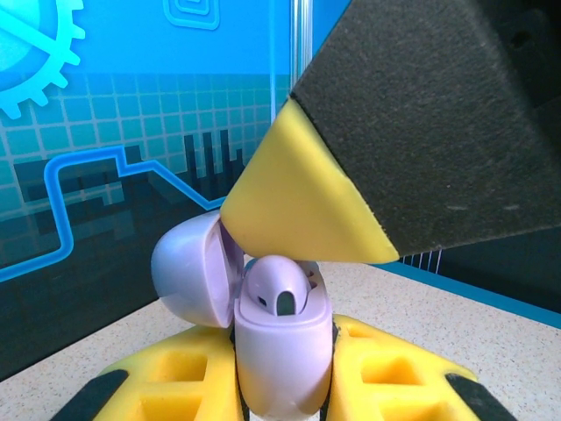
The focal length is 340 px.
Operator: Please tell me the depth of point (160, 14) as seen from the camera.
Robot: 546 millimeters
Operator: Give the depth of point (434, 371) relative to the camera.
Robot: 65 millimeters
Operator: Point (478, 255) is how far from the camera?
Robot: 676 millimeters
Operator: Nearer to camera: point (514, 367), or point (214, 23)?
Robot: point (514, 367)
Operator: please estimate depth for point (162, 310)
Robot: 618 millimeters
